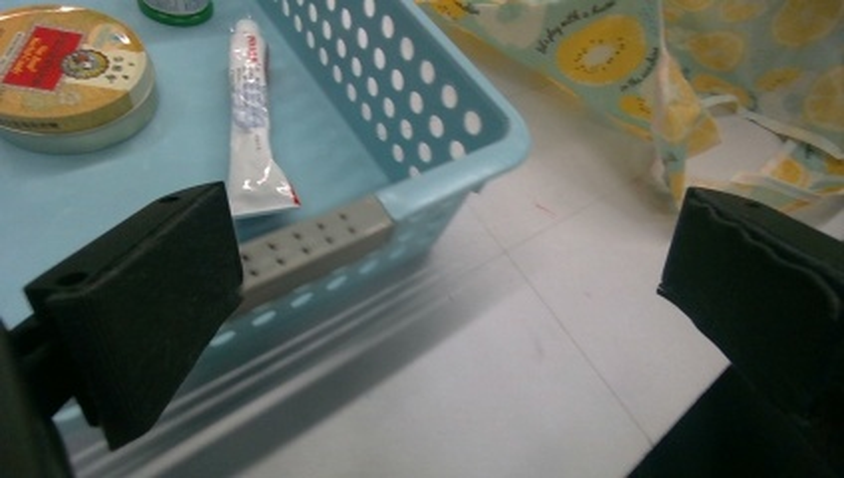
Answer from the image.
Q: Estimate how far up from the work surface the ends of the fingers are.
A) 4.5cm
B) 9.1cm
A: B)
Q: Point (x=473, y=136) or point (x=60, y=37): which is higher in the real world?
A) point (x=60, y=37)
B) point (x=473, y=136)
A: B)
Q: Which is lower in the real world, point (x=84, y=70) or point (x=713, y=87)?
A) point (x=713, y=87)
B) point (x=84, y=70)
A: A)
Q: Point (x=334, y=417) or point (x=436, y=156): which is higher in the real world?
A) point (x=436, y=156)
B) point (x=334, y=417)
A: A)
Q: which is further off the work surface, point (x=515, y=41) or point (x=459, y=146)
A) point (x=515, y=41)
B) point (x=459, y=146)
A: B)
